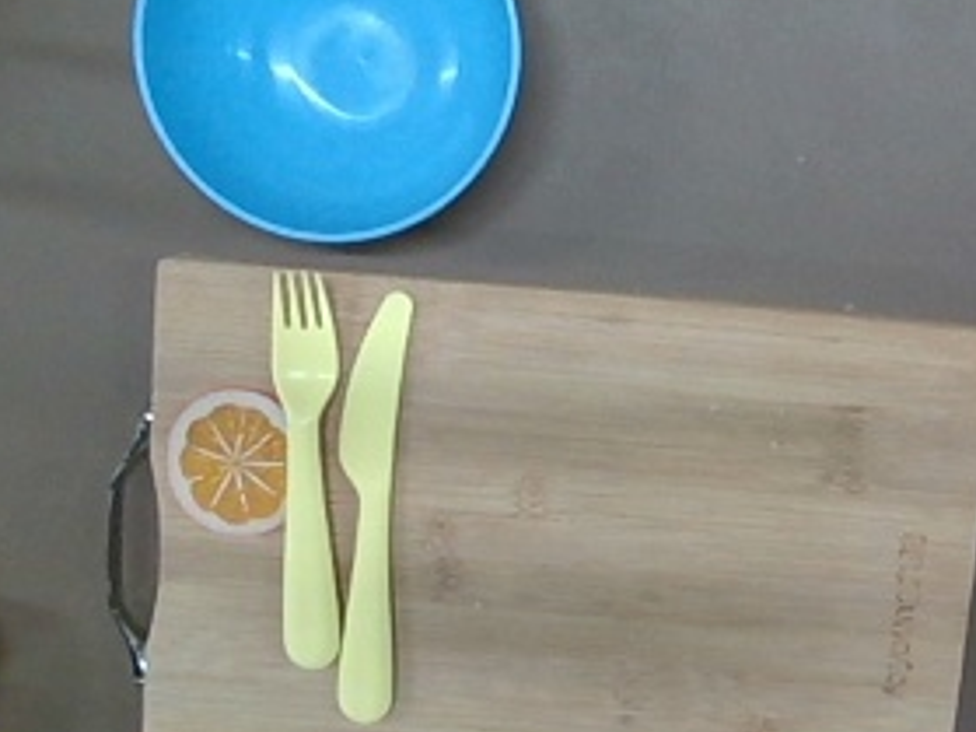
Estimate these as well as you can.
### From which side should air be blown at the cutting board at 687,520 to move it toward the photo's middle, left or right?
Right.

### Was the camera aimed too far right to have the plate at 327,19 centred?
Yes.

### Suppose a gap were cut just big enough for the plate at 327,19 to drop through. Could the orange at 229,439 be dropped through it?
Yes.

